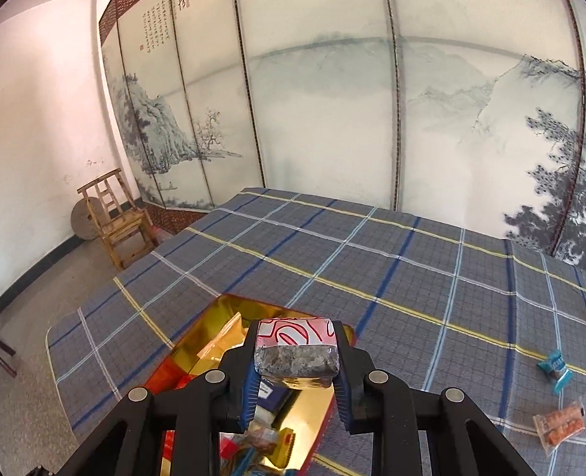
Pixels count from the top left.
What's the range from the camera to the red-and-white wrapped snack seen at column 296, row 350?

About 8.9 centimetres.

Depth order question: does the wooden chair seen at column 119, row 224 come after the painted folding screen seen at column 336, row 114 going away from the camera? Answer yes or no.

Yes.

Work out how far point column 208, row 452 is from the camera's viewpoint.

About 4.2 centimetres.

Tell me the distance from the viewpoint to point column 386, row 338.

About 29.1 centimetres.

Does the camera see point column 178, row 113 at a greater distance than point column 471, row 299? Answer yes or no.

Yes.

